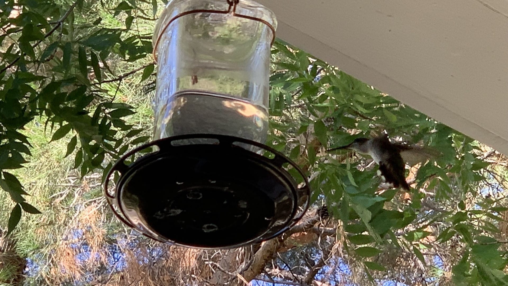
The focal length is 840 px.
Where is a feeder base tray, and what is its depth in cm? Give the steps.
Pixel: (208, 192)
Edges: (106, 189), (307, 194)
Apparent size = √((307 − 106)² + (194 − 189)²) = 201 px
Actual size ≈ 19.0 cm
Depth = focal length × actual size / apparent size = 840 × 19.0 / 201 = 79.4 cm
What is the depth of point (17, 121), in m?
1.018
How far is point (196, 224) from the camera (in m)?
0.823
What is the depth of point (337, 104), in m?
1.178
